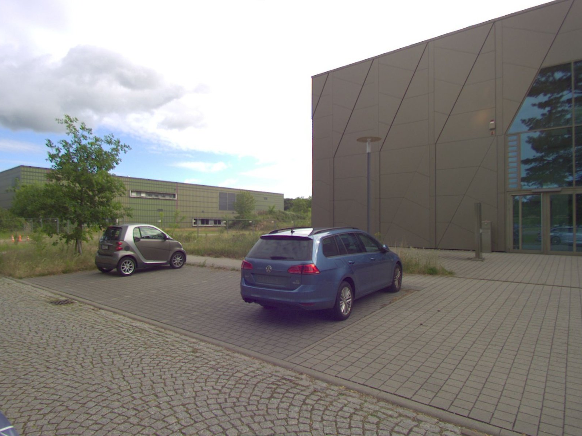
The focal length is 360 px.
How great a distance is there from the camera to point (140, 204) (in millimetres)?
70110

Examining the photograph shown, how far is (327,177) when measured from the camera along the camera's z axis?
21.2m

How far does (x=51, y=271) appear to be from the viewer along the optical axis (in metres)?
11.0

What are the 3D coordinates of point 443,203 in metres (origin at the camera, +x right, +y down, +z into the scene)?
(7.10, -0.65, 17.53)

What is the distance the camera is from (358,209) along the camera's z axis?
1998 centimetres

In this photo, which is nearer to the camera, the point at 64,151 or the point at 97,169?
the point at 64,151

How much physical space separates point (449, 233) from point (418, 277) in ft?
26.2

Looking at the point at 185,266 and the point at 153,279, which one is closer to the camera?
the point at 153,279

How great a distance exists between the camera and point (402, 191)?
61.2 ft

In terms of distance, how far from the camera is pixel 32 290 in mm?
8809

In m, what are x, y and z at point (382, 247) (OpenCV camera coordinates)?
(1.88, 0.59, 7.70)

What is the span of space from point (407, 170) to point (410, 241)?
134 inches

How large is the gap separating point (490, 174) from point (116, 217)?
16.0 meters

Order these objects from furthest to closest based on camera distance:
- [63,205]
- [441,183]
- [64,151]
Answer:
[441,183] > [64,151] > [63,205]

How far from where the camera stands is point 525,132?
51.5ft

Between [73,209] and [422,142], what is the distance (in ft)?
50.8

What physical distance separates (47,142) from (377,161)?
15040 mm

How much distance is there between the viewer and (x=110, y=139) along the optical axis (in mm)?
13509

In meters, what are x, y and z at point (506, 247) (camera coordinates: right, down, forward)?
(9.05, 1.22, 16.05)

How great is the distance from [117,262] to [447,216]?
14257mm

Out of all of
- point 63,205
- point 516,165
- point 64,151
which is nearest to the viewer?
point 63,205

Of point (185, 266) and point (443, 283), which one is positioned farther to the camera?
point (185, 266)

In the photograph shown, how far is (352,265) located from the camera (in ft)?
20.6
